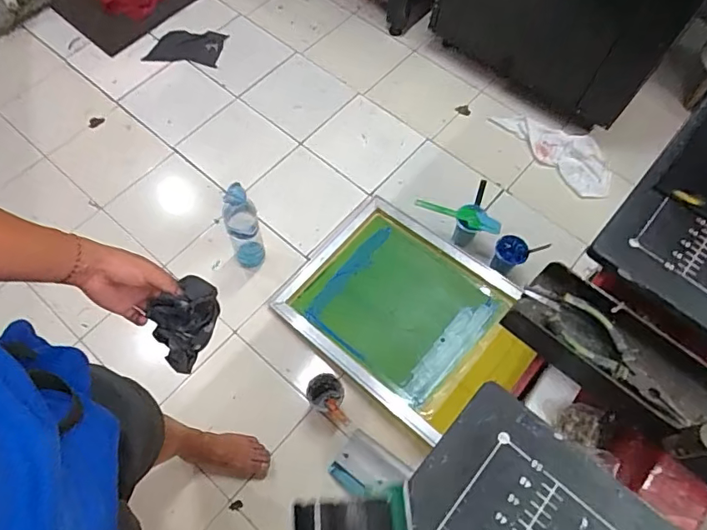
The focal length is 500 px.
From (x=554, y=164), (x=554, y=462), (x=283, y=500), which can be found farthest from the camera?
(x=554, y=164)

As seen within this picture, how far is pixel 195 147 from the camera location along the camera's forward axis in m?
1.871

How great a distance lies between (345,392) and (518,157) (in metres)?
1.034

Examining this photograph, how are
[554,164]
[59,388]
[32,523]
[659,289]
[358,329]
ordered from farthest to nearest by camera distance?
[554,164]
[358,329]
[659,289]
[59,388]
[32,523]

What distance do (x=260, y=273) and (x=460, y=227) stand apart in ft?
2.063

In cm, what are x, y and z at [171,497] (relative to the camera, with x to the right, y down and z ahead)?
(-45.9, 58.7, 124.6)

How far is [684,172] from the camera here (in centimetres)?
64.9

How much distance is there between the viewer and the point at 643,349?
537mm

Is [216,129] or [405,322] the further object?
[216,129]

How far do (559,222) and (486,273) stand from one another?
40.5 cm

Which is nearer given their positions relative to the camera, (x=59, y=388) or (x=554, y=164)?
(x=59, y=388)

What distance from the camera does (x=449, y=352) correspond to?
136.9 cm

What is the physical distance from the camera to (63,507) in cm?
38.1

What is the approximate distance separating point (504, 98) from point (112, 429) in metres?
1.811

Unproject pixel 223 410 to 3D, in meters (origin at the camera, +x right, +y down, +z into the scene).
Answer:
(-0.353, 0.395, 1.350)

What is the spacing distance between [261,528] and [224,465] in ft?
0.581

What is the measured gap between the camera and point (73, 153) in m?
1.842

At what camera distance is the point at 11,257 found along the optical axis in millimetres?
481

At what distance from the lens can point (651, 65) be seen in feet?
5.106

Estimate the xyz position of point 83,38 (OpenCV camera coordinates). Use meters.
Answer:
(-1.184, -0.993, 2.153)

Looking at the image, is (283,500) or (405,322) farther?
(405,322)

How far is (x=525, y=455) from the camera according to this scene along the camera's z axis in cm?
48.8

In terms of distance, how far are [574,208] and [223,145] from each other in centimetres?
126.6
